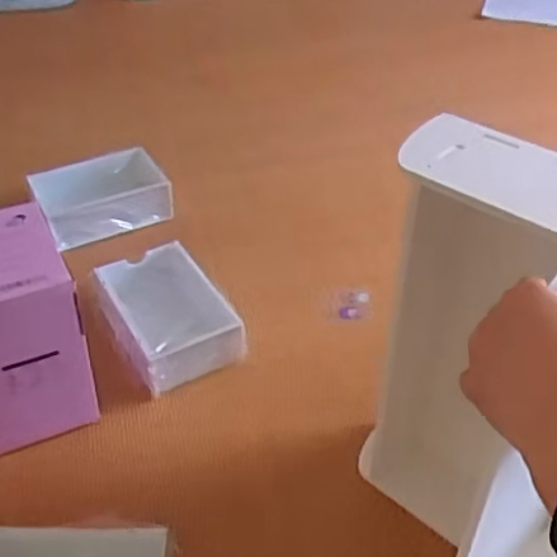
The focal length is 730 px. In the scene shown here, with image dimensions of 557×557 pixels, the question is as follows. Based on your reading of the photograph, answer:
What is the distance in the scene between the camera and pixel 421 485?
0.731 metres

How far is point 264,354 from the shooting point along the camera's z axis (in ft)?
2.925

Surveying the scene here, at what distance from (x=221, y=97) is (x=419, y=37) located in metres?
0.464

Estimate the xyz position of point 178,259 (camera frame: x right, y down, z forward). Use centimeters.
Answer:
(-12.7, -2.4, 92.4)

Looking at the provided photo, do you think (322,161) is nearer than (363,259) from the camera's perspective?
No

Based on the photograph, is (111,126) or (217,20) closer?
(111,126)

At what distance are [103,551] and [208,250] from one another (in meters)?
0.522

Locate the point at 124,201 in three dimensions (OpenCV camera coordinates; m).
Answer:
(-0.222, -0.112, 1.053)

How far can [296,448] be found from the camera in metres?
0.787

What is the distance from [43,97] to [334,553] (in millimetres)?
1189

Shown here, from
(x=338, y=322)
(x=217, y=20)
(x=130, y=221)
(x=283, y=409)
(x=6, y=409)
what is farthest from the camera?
(x=217, y=20)

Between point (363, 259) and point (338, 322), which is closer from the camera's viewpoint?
point (338, 322)

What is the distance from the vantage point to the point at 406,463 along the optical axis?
740mm

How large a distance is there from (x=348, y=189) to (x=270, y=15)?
0.745m

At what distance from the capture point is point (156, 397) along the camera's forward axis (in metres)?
0.829

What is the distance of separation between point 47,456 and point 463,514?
429 mm

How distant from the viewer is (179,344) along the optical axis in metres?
0.813

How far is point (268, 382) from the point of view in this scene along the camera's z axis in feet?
2.837

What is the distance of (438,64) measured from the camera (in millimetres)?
1548

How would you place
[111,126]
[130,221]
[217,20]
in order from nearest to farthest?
[130,221]
[111,126]
[217,20]

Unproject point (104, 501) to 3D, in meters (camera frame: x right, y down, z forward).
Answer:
(-0.172, 0.221, 0.708)

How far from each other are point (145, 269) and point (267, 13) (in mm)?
1017

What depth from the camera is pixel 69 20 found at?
65.53 inches
